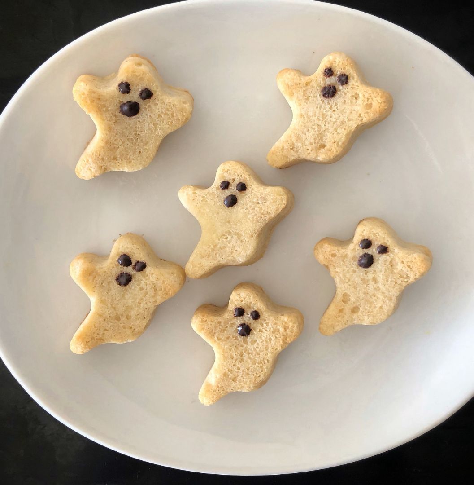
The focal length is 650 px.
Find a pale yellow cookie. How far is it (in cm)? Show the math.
Location: (327, 111)
Edges: (271, 165), (363, 77)
Apparent span = √((363 − 271)² + (165 − 77)²) = 127 px
True span ≈ 5.6 cm
Depth = focal length × true span ÷ apparent span = 650 × 5.6 ÷ 127 = 28.7 cm
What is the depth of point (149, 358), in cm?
31.1
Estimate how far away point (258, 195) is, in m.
0.290
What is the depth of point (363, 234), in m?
0.292
